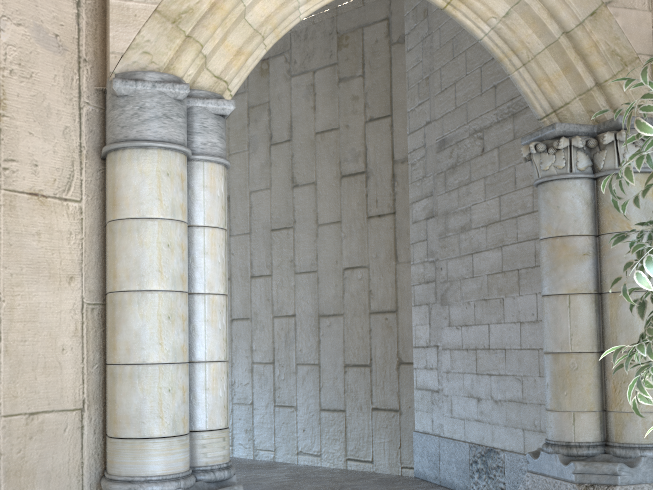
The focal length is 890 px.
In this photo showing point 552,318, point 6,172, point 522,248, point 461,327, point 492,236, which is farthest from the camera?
point 461,327

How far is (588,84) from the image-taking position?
140 inches

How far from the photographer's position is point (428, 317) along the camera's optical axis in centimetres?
562

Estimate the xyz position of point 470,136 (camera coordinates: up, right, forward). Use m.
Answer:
(0.62, 0.83, 5.11)

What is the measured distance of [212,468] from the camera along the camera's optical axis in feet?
9.72

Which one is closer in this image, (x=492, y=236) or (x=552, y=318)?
(x=552, y=318)

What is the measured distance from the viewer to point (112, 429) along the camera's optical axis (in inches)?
110

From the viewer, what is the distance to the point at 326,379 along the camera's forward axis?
6367 millimetres

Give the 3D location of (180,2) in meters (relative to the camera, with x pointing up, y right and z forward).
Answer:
(0.81, -0.49, 3.01)

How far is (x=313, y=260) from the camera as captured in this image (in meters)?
6.55

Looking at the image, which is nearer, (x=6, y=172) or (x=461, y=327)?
(x=6, y=172)

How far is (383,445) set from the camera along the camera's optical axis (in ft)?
19.5

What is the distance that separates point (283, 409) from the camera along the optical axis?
262 inches

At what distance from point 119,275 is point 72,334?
0.25 m

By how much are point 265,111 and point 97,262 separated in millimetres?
4202

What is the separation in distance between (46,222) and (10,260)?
0.62 ft

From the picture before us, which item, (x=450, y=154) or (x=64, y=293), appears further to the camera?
(x=450, y=154)

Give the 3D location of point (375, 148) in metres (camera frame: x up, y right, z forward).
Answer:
(0.67, 0.34, 6.20)

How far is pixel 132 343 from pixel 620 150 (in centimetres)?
199

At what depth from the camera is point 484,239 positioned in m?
4.92

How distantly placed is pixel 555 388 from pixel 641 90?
1.24m

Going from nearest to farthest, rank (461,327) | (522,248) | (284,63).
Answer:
1. (522,248)
2. (461,327)
3. (284,63)

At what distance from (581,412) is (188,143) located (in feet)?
5.97
